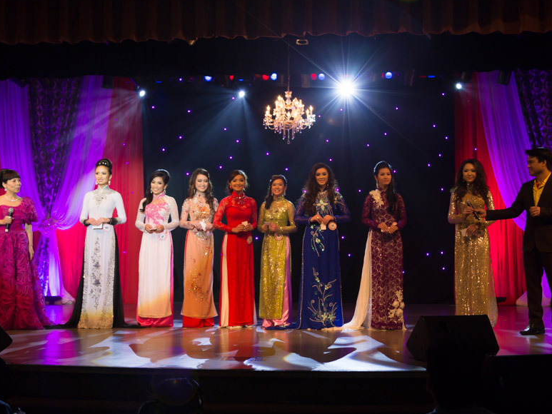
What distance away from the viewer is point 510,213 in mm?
5039

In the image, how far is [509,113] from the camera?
24.9ft

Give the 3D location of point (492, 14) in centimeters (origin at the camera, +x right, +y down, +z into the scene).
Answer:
(172, -153, 428)

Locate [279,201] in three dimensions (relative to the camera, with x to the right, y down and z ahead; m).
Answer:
(0.04, -0.06, 5.70)

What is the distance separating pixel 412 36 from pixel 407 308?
11.4ft

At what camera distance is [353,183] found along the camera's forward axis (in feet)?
26.3

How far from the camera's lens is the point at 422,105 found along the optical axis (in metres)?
8.05

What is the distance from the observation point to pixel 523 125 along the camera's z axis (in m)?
7.51

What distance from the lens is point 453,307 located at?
729cm

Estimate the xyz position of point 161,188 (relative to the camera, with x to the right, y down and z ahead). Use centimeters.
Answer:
(-124, -20, 579)

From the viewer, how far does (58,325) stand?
5.65m

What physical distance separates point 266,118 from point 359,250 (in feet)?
7.94

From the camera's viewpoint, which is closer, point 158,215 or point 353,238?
point 158,215

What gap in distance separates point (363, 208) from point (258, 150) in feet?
9.67

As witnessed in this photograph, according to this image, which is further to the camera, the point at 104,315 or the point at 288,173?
the point at 288,173

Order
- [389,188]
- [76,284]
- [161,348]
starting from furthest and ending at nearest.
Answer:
[76,284] > [389,188] > [161,348]

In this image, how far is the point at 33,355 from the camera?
3967 mm

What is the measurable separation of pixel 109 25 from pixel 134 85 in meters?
3.71

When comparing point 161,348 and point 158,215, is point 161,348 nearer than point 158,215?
Yes

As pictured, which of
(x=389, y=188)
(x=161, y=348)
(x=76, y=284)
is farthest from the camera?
(x=76, y=284)

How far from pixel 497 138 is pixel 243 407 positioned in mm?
5944

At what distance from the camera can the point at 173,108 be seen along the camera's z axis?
835 cm

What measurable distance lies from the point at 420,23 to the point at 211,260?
3076mm
